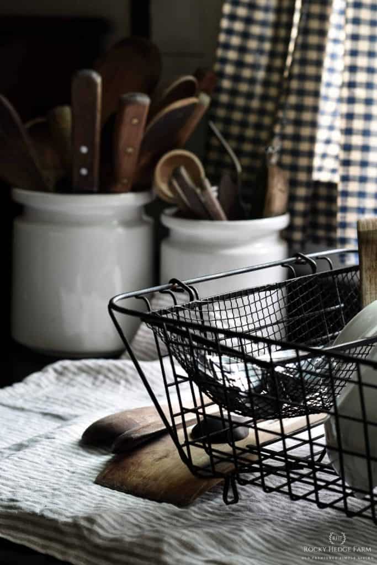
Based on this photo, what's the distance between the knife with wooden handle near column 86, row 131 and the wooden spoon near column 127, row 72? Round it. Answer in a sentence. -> The distance separating the knife with wooden handle near column 86, row 131 and the wooden spoon near column 127, row 72 is roughly 0.2 m.
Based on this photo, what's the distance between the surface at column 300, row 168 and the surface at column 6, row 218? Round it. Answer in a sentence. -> The distance separating the surface at column 300, row 168 and the surface at column 6, row 218 is roughly 0.4 m.
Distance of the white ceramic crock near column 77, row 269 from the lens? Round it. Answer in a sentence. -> The white ceramic crock near column 77, row 269 lies at roughly 1.4 m from the camera.
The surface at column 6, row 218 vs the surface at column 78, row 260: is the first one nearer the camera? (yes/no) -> no
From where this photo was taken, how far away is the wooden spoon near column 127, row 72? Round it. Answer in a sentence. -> The wooden spoon near column 127, row 72 lies at roughly 1.5 m from the camera.
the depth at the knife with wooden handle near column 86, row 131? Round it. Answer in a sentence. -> Measured from the camera, the knife with wooden handle near column 86, row 131 is 1.3 m away.
